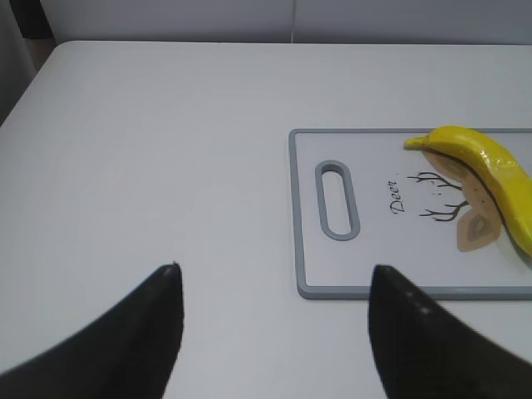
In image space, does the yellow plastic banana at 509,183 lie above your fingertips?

Yes.

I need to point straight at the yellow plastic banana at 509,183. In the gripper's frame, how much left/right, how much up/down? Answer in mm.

The sideways and vertical offset from the gripper's axis to the yellow plastic banana at 509,183 is 241 mm to the right and 69 mm down.

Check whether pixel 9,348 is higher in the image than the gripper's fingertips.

No.

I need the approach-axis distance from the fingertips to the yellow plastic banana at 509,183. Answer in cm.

29.2 cm along the approach axis.

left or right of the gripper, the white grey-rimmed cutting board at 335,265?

Right.

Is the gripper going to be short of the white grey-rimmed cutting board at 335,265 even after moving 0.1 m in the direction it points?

yes

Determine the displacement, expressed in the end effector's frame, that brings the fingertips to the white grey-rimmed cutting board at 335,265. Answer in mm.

The gripper should go 62 mm to the right, 136 mm down and 242 mm forward.

